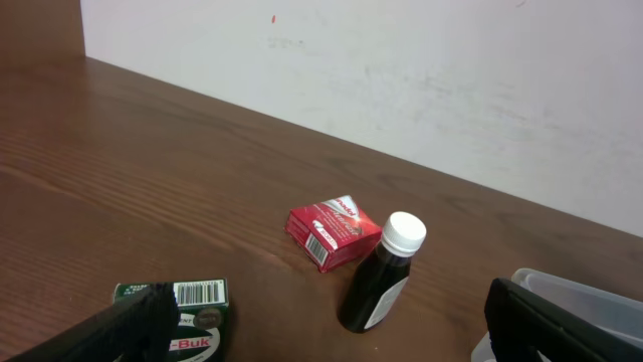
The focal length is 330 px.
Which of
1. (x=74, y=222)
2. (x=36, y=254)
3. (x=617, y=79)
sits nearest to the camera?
(x=36, y=254)

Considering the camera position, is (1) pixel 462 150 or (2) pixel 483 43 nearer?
(2) pixel 483 43

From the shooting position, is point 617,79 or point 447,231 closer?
point 447,231

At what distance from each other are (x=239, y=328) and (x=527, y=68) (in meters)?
0.561

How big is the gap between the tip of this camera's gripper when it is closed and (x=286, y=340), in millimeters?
194

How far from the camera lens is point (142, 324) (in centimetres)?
7.9

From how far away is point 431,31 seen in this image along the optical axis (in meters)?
0.524

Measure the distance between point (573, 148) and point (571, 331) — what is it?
63.7 centimetres

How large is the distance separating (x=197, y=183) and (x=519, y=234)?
18.97 inches

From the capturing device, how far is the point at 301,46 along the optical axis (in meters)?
0.575

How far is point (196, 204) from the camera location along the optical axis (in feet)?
1.217

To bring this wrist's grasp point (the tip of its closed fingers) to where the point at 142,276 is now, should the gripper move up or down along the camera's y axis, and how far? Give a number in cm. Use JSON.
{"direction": "down", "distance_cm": 4.6}

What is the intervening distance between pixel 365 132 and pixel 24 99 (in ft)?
1.768

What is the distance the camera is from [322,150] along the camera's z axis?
1.891 ft

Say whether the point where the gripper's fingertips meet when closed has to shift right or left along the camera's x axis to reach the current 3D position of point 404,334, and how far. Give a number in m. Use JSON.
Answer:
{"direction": "right", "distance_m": 0.074}

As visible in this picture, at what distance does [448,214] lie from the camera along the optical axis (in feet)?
1.651

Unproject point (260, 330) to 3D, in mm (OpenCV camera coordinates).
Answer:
(-51, 120, 264)

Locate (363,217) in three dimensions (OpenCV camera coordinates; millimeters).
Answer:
(44, 40, 368)

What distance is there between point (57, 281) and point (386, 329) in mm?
276

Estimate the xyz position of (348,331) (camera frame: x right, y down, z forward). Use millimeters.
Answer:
(21, 130, 284)

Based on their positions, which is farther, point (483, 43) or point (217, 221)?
point (483, 43)

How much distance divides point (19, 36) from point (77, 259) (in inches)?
20.30

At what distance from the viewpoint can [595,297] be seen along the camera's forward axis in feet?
0.839

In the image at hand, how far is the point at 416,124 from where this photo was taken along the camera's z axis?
0.599 metres

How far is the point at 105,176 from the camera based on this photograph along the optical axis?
1.219ft

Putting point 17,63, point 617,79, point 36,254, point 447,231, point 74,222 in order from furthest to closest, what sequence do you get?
point 17,63
point 617,79
point 447,231
point 74,222
point 36,254

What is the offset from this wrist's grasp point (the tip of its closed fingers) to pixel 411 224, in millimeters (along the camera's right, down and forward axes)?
(67, -1, 153)
